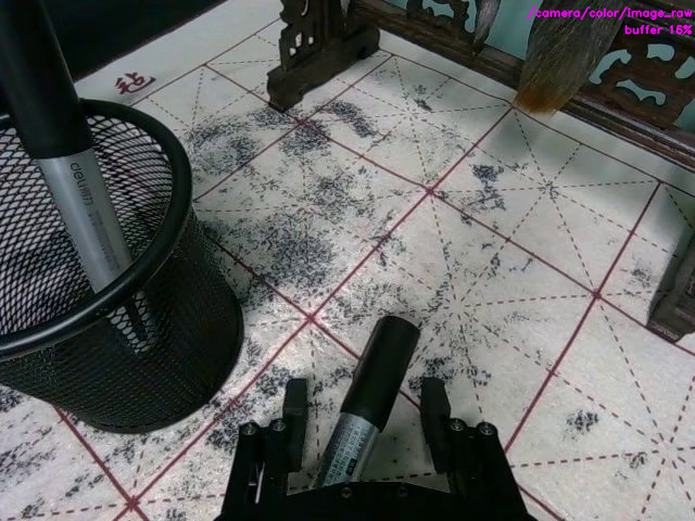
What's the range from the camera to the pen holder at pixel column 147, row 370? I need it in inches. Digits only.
5.3
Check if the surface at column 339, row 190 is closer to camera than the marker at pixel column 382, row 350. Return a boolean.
False
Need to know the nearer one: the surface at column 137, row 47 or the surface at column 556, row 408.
surface at column 556, row 408
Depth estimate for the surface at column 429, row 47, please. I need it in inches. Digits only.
9.0
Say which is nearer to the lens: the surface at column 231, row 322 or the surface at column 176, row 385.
surface at column 176, row 385
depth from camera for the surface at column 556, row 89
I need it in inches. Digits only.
7.0
